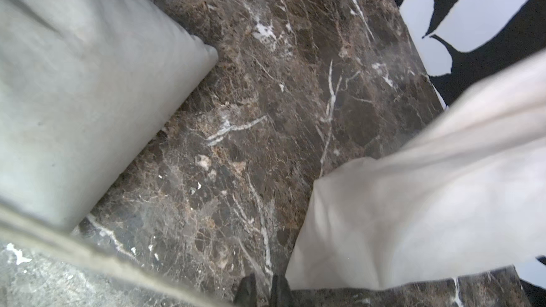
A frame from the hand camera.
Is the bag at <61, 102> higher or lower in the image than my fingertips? higher
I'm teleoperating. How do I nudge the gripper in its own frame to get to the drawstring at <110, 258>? left by 127 mm; down by 55 mm; forward by 60 mm
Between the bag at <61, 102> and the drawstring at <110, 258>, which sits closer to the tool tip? the bag
